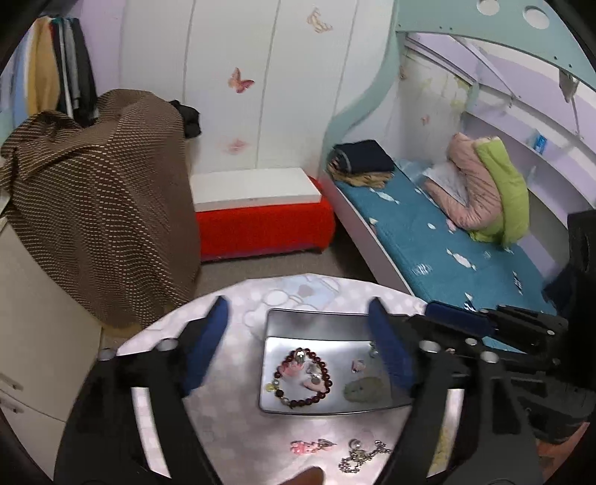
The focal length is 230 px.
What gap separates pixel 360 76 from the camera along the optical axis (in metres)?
0.992

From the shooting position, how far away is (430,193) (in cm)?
119.1

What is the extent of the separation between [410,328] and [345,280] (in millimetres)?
232

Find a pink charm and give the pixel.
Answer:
(306, 447)

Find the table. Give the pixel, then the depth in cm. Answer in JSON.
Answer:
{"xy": [231, 410], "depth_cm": 17.3}

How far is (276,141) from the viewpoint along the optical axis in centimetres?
116.2

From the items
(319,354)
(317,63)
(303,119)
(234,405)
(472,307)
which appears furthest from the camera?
(303,119)

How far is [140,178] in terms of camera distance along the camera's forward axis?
1.423 feet

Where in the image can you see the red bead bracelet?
[304,377]

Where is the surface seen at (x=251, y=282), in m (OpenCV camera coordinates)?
(-0.062, 0.057, 0.296)

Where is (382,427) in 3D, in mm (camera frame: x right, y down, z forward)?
(89, 200, 169)

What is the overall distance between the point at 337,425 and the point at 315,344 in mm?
100

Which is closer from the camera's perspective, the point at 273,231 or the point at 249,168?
the point at 273,231

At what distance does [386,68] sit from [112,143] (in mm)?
1336

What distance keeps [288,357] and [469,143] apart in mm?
1377

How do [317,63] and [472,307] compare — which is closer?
[472,307]

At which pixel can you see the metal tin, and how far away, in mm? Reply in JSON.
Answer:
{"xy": [337, 404], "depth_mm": 190}

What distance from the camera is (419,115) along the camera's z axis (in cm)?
122.8

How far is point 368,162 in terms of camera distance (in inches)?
43.31

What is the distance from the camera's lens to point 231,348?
0.224 metres

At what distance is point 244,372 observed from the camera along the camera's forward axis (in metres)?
0.207
